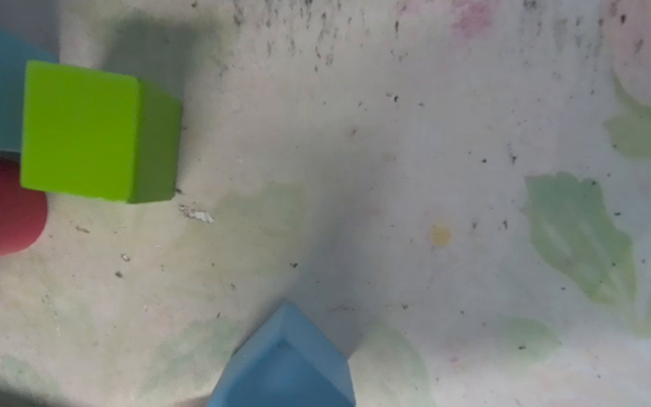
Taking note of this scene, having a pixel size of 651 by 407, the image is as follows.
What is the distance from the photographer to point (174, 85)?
126 mm

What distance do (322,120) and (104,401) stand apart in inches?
4.73

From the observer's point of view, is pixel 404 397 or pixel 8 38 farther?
pixel 404 397

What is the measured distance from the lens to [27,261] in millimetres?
126

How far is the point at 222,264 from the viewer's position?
130mm

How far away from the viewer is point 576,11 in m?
0.13

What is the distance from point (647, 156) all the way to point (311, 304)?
0.12m

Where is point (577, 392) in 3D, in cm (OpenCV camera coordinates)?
(8.8, 6.3, 13.8)

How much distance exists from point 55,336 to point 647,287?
0.673ft

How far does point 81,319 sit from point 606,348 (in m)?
0.18

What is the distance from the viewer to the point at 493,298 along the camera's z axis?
0.14m

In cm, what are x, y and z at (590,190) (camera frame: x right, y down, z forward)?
(8.7, -0.3, 13.4)

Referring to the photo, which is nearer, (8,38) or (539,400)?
(8,38)

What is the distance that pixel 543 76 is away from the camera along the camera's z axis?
0.13 meters

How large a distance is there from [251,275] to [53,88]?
0.07m

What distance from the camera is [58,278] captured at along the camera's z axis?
0.417 feet

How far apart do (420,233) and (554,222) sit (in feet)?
0.15

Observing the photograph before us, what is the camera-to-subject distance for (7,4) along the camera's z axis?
12.3 centimetres

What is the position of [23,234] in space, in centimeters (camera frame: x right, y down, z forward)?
(-9.6, 0.9, 11.6)

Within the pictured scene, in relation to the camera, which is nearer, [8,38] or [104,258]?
[8,38]

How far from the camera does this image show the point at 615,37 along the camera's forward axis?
0.433ft
